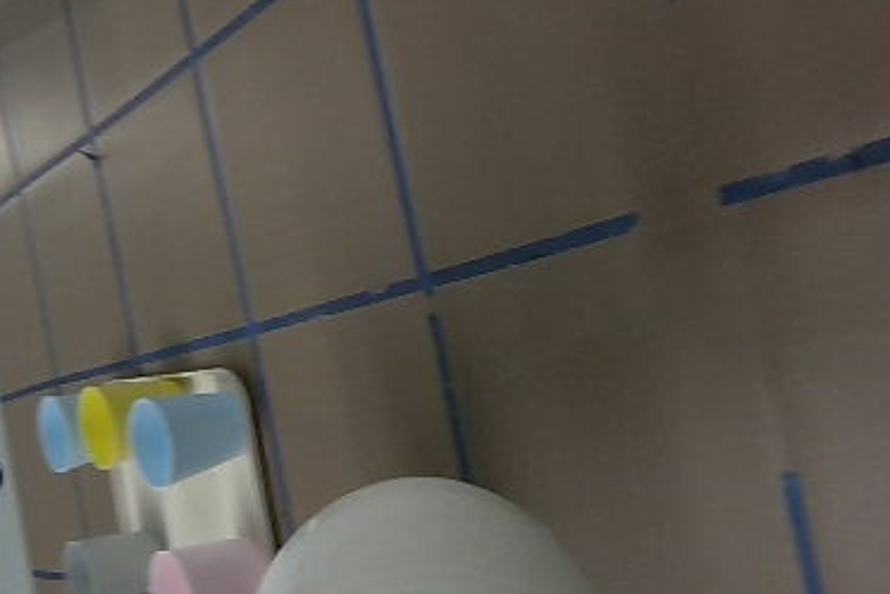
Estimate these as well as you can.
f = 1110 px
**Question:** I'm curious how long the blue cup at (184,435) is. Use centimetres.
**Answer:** 9.9

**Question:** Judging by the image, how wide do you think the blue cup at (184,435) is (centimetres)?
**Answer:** 6.5

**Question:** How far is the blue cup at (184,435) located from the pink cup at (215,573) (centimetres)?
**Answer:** 12.0

